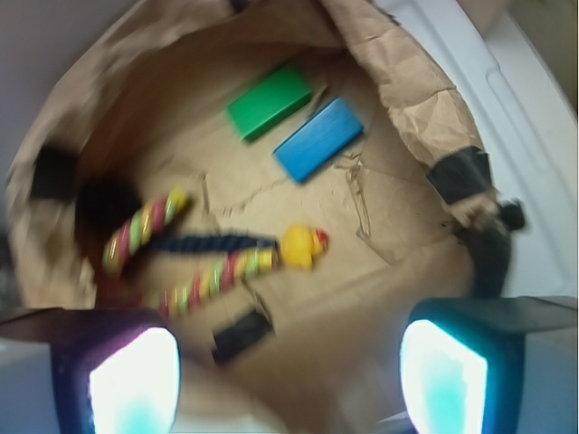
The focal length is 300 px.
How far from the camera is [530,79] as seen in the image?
194mm

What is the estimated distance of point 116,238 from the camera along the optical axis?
23.1 centimetres

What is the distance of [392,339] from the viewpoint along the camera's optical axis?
0.21 meters

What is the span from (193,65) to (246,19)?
7.4 centimetres

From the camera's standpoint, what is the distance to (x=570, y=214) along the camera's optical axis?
0.19 m

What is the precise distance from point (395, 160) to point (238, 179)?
0.12m

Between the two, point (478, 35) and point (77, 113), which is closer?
point (77, 113)

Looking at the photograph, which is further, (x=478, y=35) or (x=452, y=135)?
(x=478, y=35)

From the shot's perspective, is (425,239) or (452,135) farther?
(425,239)

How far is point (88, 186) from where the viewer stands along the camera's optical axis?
22.2 centimetres

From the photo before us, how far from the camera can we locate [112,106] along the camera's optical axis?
19.4 cm

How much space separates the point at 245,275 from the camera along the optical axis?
8.74 inches

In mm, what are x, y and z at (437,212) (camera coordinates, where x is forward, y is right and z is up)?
(206, 114, 7)

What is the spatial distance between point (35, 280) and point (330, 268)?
18.8cm

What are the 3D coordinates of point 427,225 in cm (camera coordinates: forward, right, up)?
(20.7, 10.8, -0.3)

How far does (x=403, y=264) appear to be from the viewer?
0.21 m

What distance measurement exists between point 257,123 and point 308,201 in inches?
2.71

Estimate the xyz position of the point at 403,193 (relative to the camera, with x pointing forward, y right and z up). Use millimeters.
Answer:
(211, 91, 20)

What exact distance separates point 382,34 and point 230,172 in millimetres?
150

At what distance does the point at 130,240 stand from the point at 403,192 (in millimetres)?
207

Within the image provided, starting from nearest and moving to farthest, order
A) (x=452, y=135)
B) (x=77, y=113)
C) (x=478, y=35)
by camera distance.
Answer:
(x=452, y=135) < (x=77, y=113) < (x=478, y=35)

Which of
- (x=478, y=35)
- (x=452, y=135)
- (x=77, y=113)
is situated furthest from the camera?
(x=478, y=35)

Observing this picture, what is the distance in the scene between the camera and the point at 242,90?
22.8 centimetres
